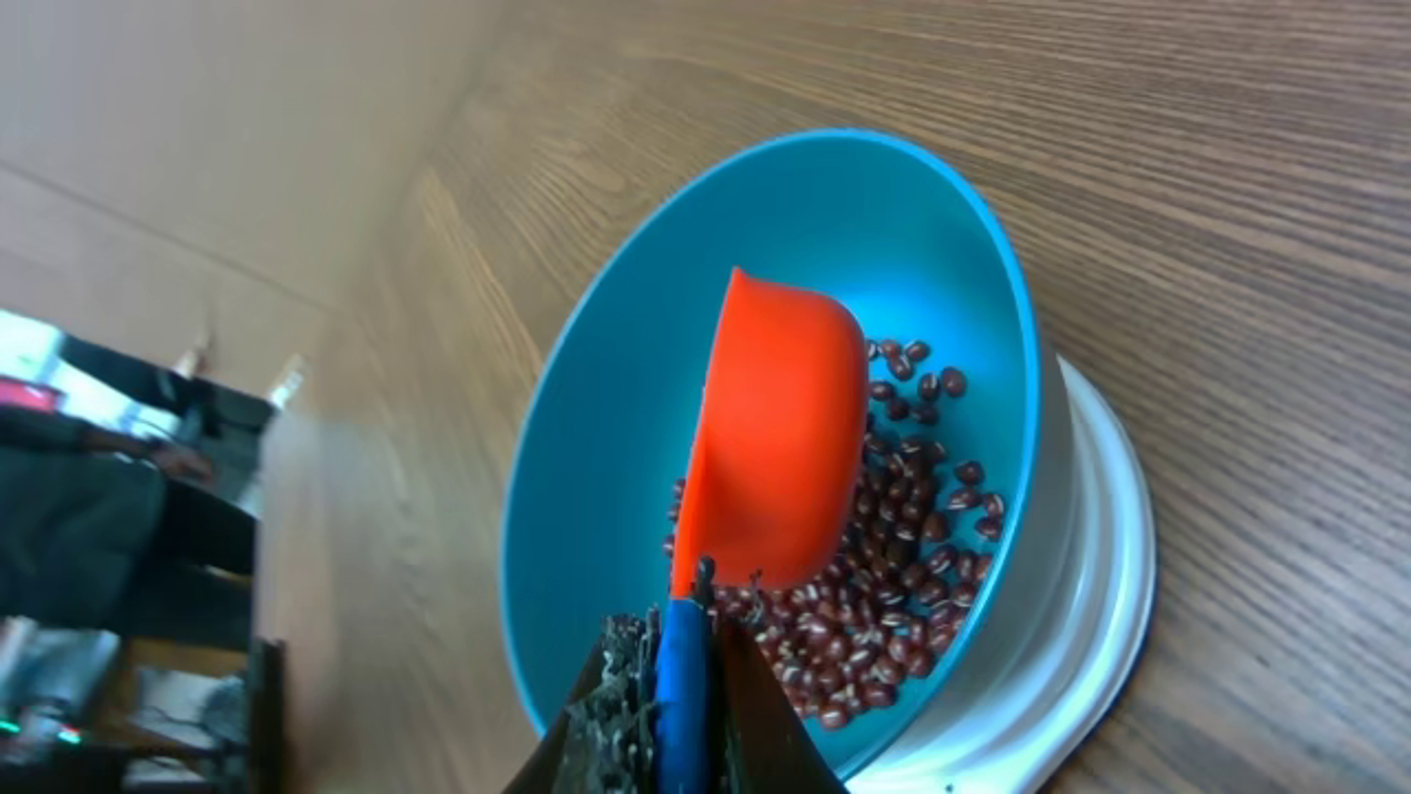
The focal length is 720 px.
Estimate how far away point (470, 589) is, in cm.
42.5
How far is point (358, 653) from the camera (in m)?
0.502
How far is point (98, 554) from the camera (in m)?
1.772
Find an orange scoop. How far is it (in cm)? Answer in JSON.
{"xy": [777, 453], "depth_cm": 12.2}
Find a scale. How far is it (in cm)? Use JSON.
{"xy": [1037, 682], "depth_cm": 16.3}
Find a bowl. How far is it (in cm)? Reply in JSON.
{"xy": [834, 210], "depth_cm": 20.4}
